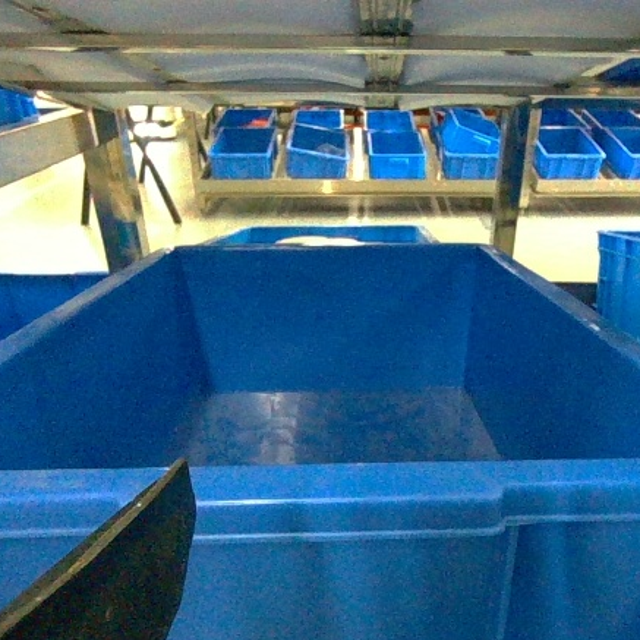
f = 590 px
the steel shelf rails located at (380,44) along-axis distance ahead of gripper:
43.8 centimetres
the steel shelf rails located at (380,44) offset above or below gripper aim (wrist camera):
up: 5.2 centimetres
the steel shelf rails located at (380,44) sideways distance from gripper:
left: 0.6 centimetres
